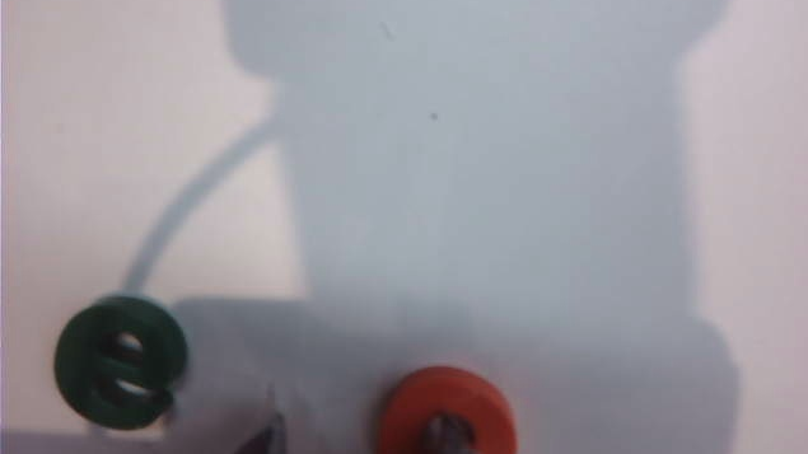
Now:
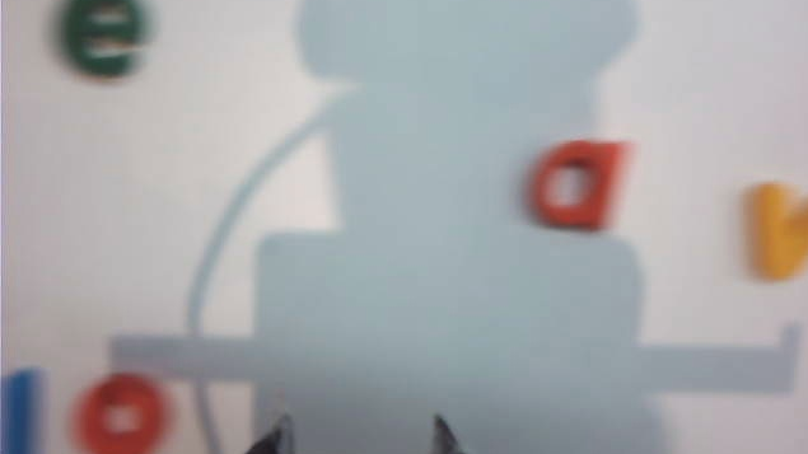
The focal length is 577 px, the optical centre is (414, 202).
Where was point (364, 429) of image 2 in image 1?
out of view
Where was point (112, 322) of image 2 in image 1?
out of view
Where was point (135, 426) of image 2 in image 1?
out of view
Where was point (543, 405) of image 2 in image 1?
out of view
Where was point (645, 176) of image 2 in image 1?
out of view
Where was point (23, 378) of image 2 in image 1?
out of view
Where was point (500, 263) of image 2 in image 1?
out of view
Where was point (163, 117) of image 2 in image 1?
out of view
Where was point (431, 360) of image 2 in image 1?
out of view
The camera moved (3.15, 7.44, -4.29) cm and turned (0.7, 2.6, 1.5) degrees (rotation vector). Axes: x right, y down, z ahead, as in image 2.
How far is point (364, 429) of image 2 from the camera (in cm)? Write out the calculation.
Match in image 1: out of view, so can't triangulate
Estimated depth: about 16.0 cm
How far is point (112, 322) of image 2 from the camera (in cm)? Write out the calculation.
Match in image 1: out of view, so can't triangulate
Estimated depth: about 15.9 cm
